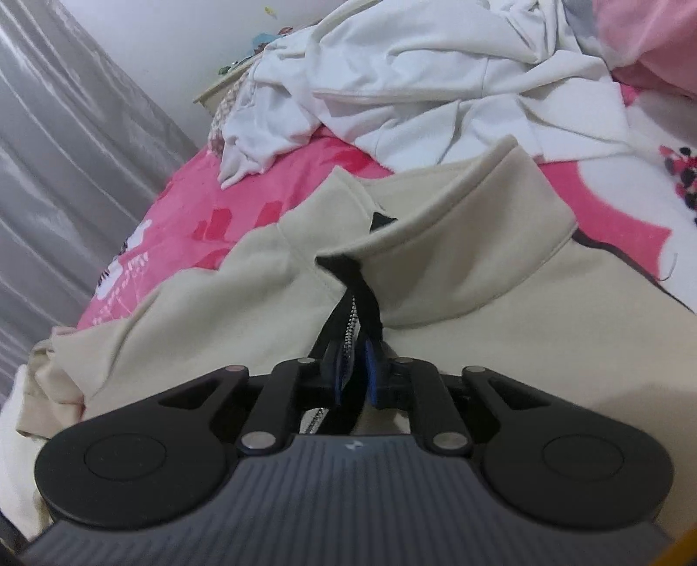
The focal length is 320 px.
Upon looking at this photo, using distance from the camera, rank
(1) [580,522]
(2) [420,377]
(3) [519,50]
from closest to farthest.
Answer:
(1) [580,522], (2) [420,377], (3) [519,50]

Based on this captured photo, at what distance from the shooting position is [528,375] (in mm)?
122

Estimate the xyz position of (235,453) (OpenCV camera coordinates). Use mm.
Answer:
(-23, 33, 55)

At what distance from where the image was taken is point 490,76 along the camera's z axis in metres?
0.22

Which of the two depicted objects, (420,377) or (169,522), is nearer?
(169,522)

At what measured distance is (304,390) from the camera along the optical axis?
0.296 feet

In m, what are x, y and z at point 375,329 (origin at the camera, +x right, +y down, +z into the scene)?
(0.009, 0.019, 0.142)

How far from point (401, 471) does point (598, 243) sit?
16.1 centimetres

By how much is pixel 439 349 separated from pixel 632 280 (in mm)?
107

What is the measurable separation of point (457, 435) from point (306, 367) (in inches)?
2.05

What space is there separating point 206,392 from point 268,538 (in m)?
0.05

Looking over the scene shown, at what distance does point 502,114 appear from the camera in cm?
21.9

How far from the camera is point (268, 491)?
0.146 ft

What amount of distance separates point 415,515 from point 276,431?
33 mm

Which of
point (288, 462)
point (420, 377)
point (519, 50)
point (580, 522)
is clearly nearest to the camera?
point (580, 522)

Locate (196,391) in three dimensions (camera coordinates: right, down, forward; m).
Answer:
(-0.041, 0.027, 0.074)

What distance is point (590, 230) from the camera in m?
0.14

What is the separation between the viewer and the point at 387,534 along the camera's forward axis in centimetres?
3.6

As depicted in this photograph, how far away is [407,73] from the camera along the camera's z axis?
0.24 m

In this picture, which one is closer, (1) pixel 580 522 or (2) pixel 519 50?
(1) pixel 580 522

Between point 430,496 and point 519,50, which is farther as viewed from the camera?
point 519,50

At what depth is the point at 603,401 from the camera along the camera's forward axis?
98mm
